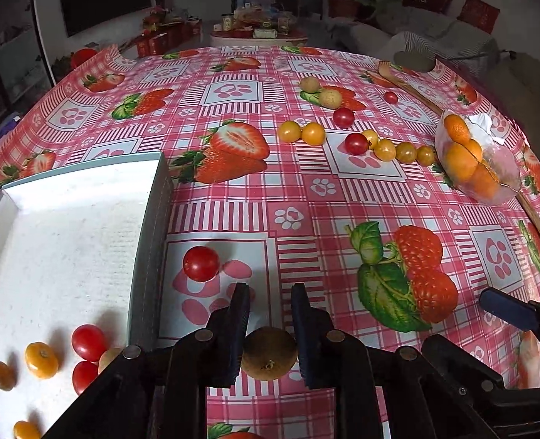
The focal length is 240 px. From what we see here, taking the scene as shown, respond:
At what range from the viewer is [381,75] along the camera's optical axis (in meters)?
0.362

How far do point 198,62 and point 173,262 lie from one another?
383 millimetres

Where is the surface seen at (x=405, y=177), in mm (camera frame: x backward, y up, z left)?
(-191, 40, -124)

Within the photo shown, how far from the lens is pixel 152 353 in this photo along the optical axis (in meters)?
0.070

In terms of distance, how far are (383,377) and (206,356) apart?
0.061 meters

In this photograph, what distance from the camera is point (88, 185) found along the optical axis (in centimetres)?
14.8

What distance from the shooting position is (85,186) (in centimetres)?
14.8

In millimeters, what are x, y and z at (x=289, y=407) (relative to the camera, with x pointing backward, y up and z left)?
(-91, -93, -10)

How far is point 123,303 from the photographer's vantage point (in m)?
0.114

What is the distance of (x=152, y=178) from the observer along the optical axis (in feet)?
0.494

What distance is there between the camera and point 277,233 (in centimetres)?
15.1

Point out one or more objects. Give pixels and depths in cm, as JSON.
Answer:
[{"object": "small brown fuzzy kiwi", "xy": [269, 358], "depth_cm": 9.1}, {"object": "round red cherry tomato", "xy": [201, 263], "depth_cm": 12.2}, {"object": "white square tray", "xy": [150, 243], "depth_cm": 11.5}, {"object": "pink checked tablecloth", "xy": [345, 213], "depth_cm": 16.2}]

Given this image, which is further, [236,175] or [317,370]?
[236,175]

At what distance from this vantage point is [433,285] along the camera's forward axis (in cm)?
13.2

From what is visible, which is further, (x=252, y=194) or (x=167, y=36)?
(x=167, y=36)

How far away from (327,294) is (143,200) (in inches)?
5.57

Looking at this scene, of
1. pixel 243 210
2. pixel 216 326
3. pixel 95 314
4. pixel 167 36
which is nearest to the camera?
pixel 216 326

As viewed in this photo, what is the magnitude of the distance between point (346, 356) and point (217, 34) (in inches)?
74.98
